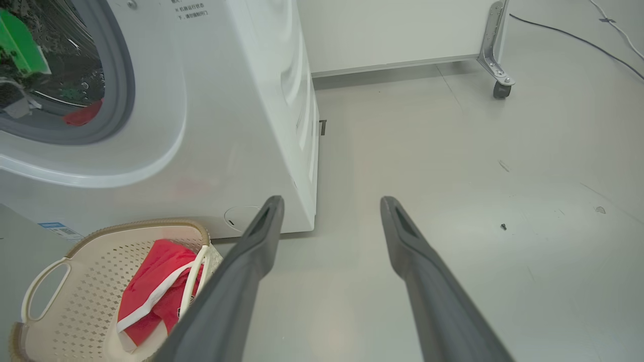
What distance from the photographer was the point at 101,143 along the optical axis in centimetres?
31.7

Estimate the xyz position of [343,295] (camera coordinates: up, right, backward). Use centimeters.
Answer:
(-18.9, 3.8, -40.1)

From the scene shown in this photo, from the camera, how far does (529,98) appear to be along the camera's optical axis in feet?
2.173

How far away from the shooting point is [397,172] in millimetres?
562

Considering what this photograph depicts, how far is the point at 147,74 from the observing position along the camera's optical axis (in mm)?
248

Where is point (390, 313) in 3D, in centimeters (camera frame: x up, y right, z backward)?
(-20.3, 10.7, -37.2)

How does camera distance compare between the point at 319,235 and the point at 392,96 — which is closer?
the point at 319,235

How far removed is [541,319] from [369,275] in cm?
24.7

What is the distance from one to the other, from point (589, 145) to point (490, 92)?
27.6 centimetres

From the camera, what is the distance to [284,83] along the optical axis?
34.6 centimetres

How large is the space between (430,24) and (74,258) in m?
0.947

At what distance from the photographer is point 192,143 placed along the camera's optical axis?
0.960ft

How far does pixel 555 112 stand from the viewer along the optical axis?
1.998 ft

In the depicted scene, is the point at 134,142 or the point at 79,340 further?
the point at 79,340

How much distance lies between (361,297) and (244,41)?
38.2 cm

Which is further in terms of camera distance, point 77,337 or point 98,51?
point 77,337

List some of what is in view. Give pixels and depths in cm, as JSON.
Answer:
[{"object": "washer", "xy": [242, 125], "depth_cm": 27.6}]

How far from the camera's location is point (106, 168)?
350 mm
